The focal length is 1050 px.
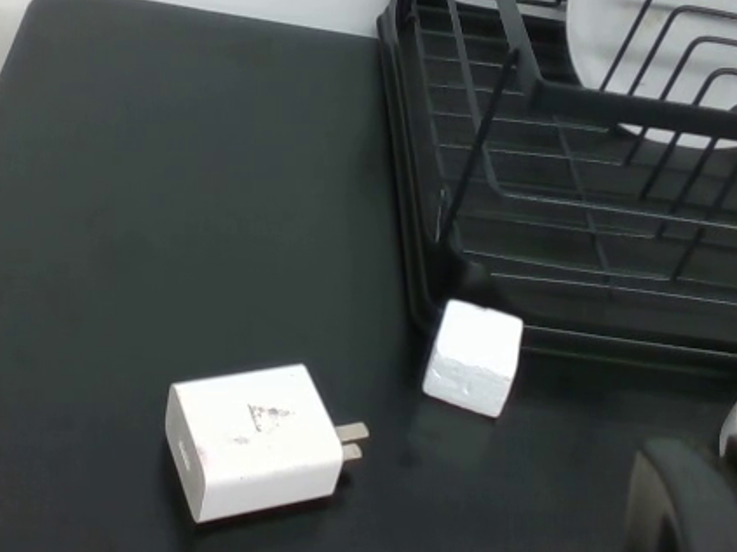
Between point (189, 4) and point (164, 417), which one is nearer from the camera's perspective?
point (164, 417)

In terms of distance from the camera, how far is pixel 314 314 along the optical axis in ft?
1.565

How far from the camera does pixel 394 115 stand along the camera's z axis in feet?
2.014

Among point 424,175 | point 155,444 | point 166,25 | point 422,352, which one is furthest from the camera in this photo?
point 166,25

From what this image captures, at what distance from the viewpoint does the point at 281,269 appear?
0.497m

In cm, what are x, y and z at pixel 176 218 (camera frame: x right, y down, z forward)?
(-9.4, -2.8, 50.8)

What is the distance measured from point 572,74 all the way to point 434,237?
0.763 feet

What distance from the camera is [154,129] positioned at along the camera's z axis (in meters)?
0.564

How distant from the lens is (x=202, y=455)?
0.371 meters

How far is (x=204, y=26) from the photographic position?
66.7cm

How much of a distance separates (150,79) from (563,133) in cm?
24.1

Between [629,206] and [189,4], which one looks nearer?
[629,206]

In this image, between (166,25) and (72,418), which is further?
(166,25)

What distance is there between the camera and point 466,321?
1.447 feet

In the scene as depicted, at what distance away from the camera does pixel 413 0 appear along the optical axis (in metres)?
0.681

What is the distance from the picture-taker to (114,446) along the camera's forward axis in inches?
15.56

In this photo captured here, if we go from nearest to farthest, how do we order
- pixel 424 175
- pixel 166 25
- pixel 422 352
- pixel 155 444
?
pixel 155 444 → pixel 422 352 → pixel 424 175 → pixel 166 25

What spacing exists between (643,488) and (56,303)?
0.373m

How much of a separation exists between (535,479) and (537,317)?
7.8 centimetres

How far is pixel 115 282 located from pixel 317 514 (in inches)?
5.77

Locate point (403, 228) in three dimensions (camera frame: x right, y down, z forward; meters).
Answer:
(0.018, -0.024, 0.538)

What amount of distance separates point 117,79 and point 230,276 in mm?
177

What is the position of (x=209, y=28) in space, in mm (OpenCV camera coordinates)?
(-101, -159, 666)
